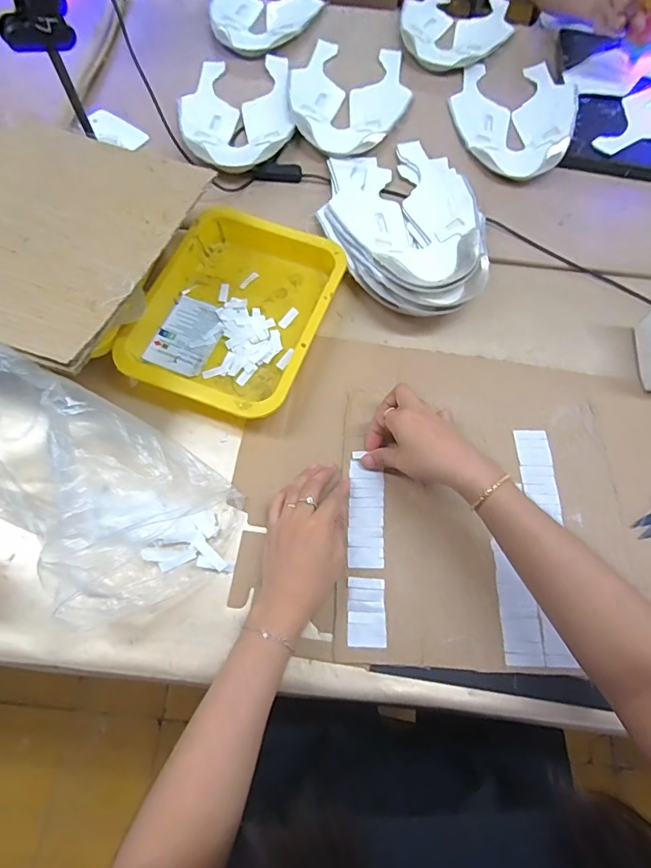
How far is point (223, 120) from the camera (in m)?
0.686
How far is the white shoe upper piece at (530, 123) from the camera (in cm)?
72.3
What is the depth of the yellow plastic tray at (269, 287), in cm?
55.8
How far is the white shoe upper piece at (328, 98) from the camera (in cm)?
72.4
